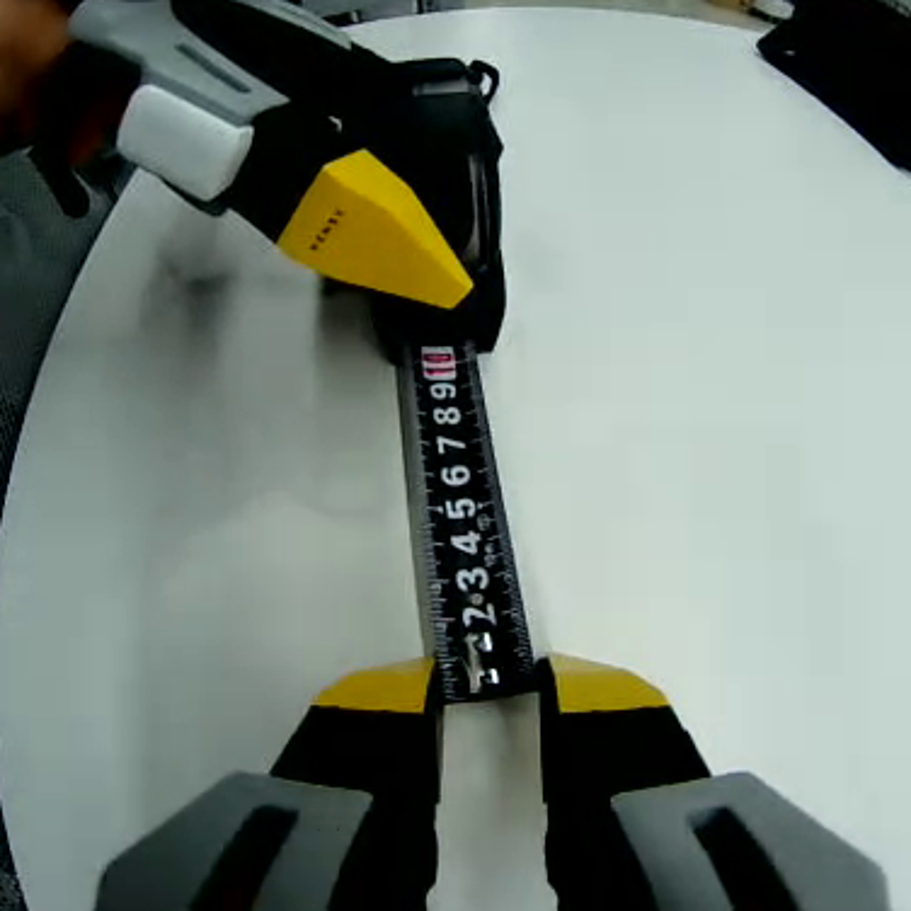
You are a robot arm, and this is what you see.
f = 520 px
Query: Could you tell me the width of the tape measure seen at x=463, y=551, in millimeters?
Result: 24 mm
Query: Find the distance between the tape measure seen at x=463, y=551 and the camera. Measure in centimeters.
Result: 12.9 cm
